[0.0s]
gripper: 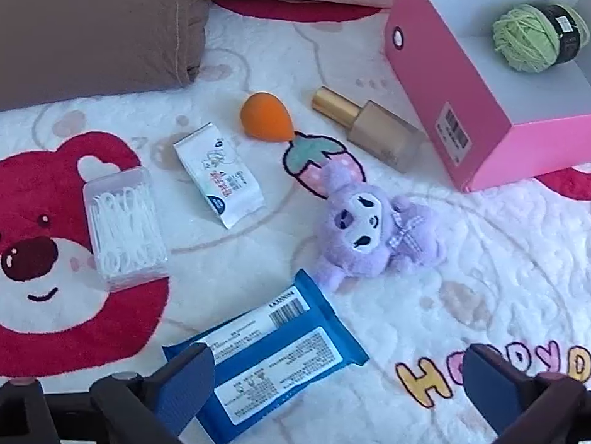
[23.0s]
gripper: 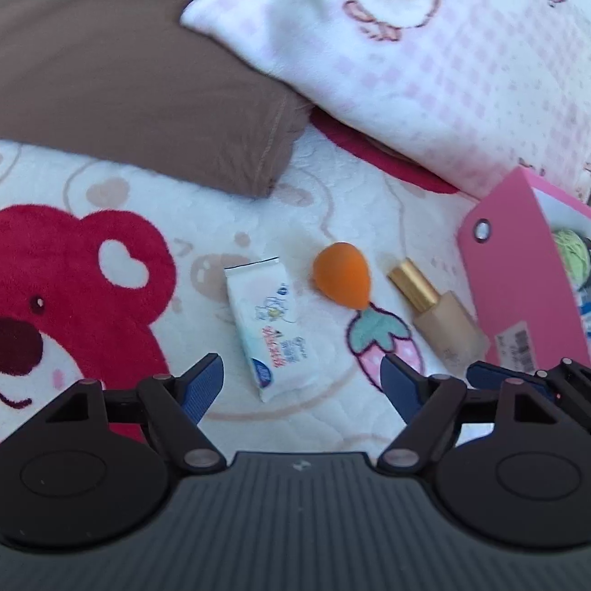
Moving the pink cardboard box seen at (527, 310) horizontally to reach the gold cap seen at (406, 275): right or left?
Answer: Left
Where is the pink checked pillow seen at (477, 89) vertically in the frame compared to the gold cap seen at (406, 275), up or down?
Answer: Up
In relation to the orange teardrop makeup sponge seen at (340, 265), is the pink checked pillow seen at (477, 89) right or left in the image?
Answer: Right
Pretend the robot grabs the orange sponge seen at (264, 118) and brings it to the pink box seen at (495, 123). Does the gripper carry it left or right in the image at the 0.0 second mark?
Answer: Right
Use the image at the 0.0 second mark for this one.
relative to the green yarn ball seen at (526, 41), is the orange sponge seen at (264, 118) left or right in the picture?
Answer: Left
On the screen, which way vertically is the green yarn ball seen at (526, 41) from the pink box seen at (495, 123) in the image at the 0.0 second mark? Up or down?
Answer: Up
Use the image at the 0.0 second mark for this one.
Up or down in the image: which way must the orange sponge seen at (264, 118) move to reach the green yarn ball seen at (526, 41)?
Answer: Up
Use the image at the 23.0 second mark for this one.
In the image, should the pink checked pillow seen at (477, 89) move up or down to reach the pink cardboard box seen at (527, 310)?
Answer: Down
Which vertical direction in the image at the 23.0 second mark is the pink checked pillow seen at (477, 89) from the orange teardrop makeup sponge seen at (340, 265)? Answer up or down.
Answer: Up
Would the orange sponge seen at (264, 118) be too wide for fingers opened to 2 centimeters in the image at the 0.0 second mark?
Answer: Yes
